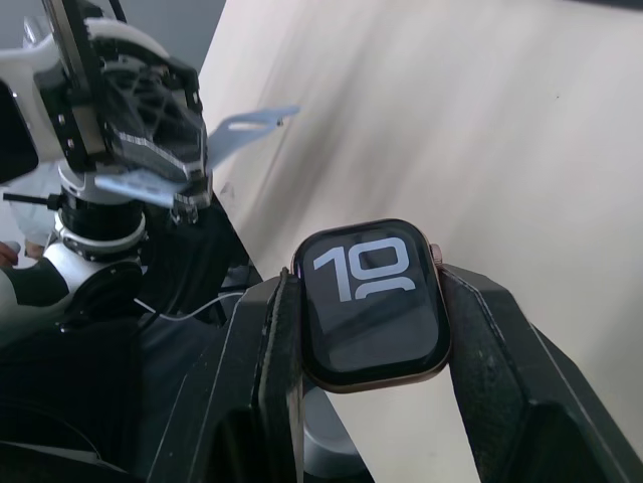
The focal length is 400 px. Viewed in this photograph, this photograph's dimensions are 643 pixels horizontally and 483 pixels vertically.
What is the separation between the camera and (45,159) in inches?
6.80

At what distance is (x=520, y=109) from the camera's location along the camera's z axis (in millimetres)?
160

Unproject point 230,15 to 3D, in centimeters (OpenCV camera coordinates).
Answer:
(-12.9, -32.3, 56.3)

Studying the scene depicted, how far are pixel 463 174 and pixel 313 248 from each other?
0.105 metres

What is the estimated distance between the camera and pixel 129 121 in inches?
4.78

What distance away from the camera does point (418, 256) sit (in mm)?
95

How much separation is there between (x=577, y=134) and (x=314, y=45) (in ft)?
0.797

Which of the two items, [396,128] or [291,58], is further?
[291,58]

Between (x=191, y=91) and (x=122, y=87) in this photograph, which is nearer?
(x=122, y=87)

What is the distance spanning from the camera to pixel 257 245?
32.0 cm

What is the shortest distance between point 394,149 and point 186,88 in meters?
0.111

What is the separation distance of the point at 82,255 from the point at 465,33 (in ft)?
0.967

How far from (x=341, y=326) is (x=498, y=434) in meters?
0.037

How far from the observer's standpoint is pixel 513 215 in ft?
0.498

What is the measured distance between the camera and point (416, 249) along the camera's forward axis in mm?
96

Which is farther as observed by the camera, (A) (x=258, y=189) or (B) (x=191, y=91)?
(A) (x=258, y=189)

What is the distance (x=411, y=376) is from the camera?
8.3 centimetres

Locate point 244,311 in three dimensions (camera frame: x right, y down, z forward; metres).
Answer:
(-0.015, 0.014, 0.079)

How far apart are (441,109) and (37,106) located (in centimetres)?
18.1

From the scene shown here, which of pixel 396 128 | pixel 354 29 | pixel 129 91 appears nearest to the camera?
pixel 129 91

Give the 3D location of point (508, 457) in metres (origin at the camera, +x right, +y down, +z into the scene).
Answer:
(0.030, 0.034, 0.063)

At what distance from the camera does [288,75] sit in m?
0.353

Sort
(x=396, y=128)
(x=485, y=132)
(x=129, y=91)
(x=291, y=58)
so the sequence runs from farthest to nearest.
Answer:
(x=291, y=58) → (x=396, y=128) → (x=485, y=132) → (x=129, y=91)
